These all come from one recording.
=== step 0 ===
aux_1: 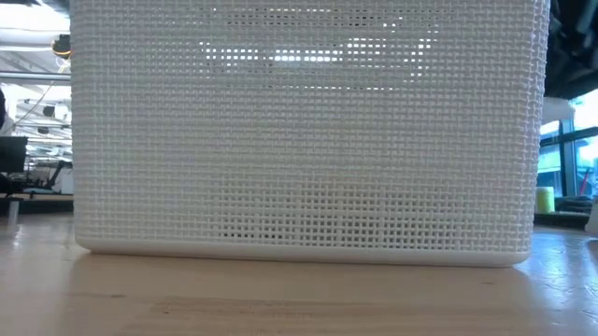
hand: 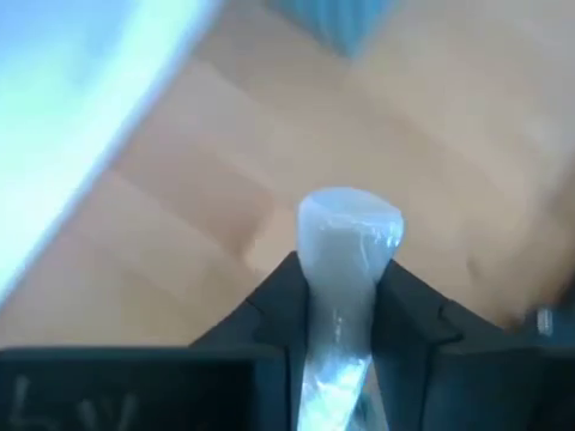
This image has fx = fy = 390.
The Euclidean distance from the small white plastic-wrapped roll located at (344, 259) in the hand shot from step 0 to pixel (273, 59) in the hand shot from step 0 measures 212 millimeters.
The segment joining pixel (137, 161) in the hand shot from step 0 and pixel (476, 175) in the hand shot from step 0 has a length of 225 millimeters.
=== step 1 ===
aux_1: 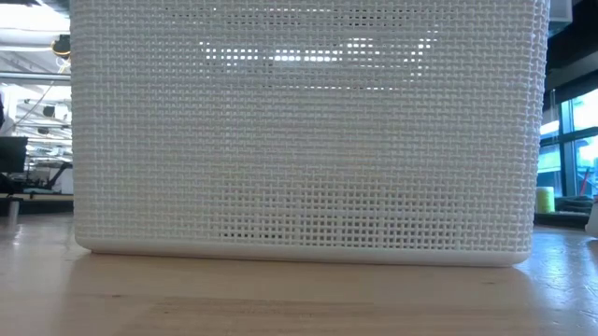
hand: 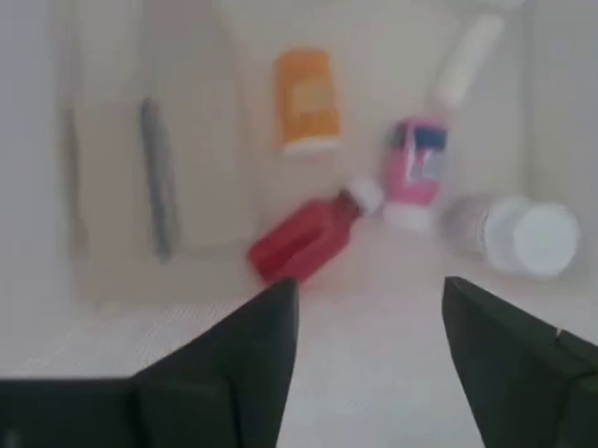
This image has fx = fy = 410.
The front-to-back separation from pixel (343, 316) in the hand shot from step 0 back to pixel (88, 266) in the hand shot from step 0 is 166 millimeters.
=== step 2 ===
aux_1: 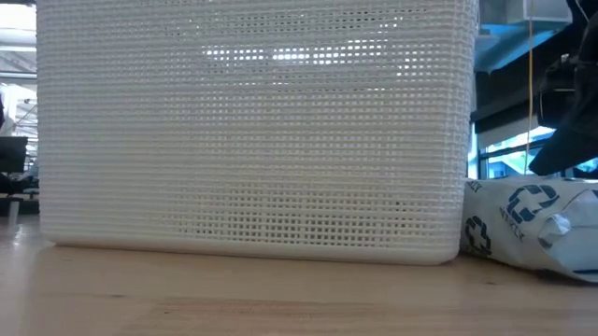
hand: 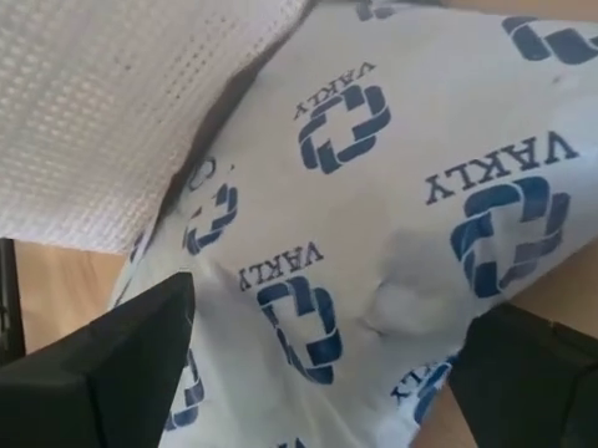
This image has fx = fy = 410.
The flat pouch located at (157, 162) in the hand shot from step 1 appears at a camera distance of 290 millimeters.
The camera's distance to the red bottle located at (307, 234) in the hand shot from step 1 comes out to 291 millimeters.
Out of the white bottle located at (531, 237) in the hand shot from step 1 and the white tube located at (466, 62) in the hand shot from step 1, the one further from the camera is the white tube.
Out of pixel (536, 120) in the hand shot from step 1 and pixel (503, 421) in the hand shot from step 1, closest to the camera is pixel (503, 421) in the hand shot from step 1.
